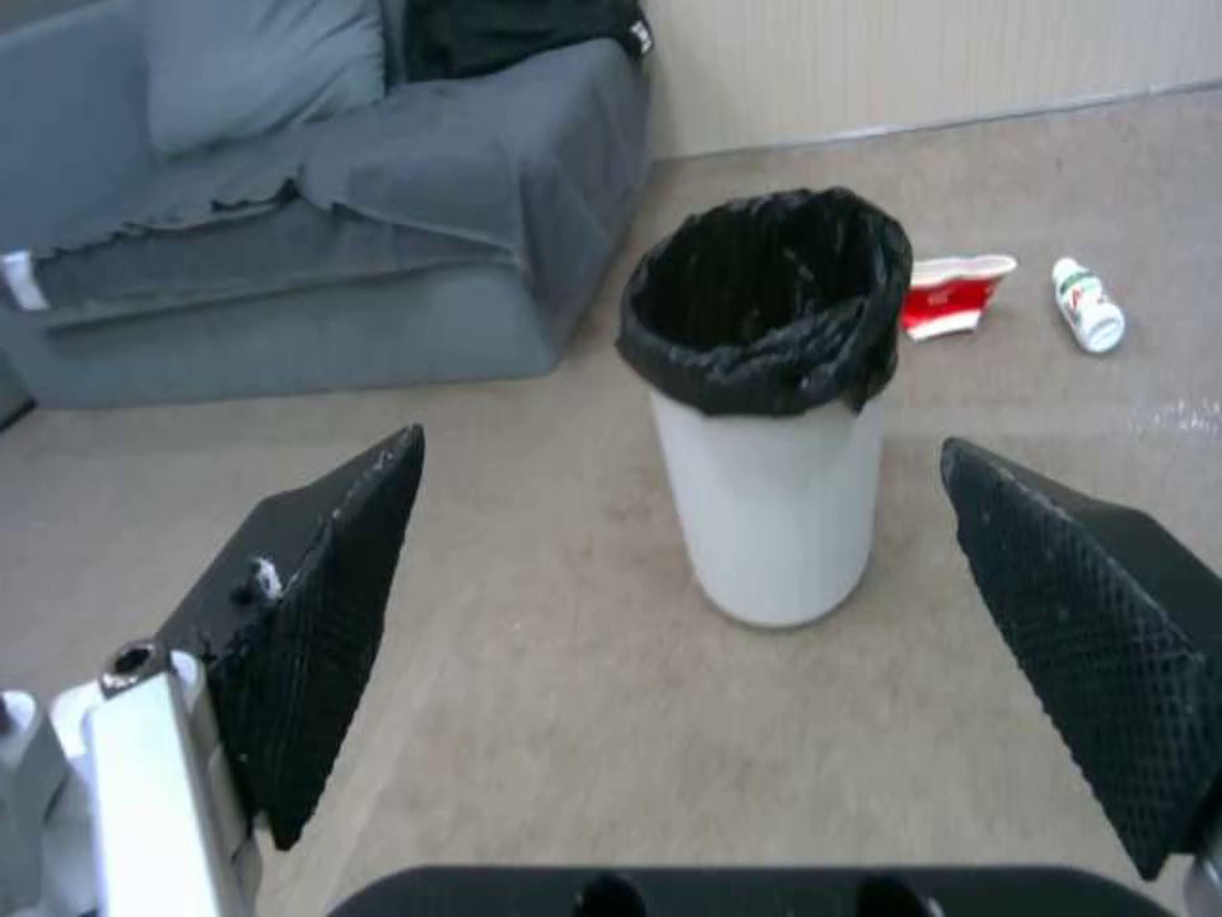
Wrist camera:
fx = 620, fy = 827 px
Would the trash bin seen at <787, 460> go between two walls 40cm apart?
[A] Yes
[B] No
[A] Yes
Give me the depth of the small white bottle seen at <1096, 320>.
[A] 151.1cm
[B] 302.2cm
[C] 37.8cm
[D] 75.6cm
[D] 75.6cm
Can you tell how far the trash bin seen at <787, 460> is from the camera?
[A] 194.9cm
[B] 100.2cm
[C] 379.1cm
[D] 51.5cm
[D] 51.5cm
